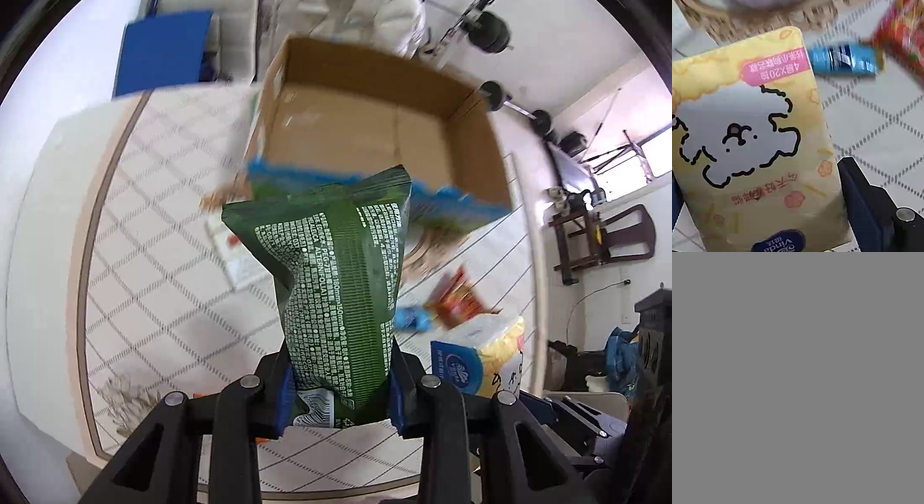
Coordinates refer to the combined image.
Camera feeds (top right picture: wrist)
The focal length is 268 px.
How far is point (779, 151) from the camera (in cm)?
9.1
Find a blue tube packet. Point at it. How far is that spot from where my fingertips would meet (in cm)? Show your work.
Where the fingertips would meet: pixel (764, 164), depth ≈ 12.9 cm
Blue tube packet: pixel (842, 59), depth ≈ 26.8 cm
Forward = object depth - fingertip depth = 26.8 - 12.9 = 13.9 cm
Right of the fingertips ≈ 8.3 cm
Down from the fingertips ≈ -6.9 cm
Distance = √(forward² + right² + down²) = √(13.9² + 8.3² + (-6.9)²) = 17.6 cm
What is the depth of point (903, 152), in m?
0.253
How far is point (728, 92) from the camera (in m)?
0.090
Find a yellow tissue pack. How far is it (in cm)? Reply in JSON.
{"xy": [743, 139], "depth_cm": 9.0}
